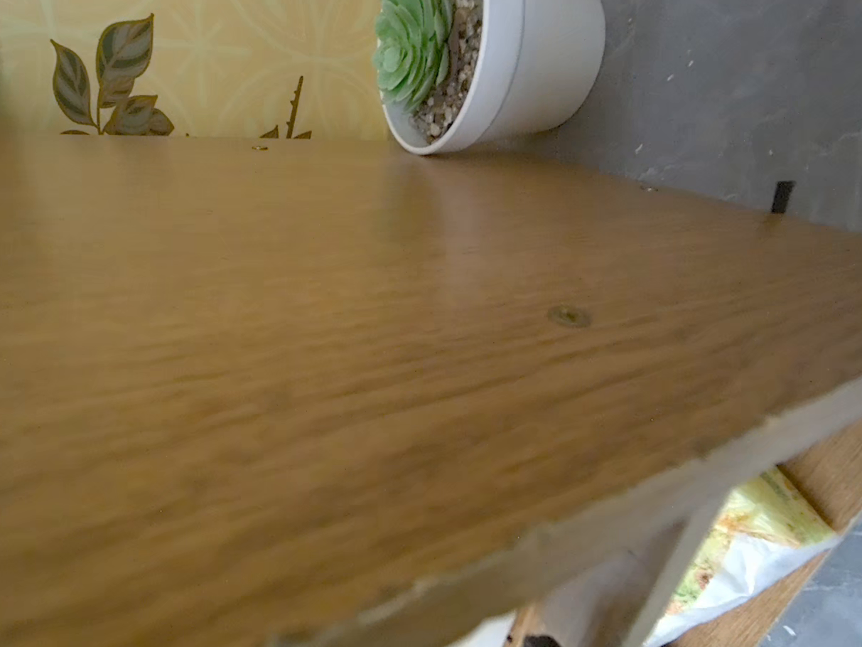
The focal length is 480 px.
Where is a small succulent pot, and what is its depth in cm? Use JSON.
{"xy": [485, 60], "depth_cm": 20.4}
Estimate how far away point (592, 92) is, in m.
0.254
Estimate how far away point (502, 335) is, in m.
0.084
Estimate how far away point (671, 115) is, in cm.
22.4
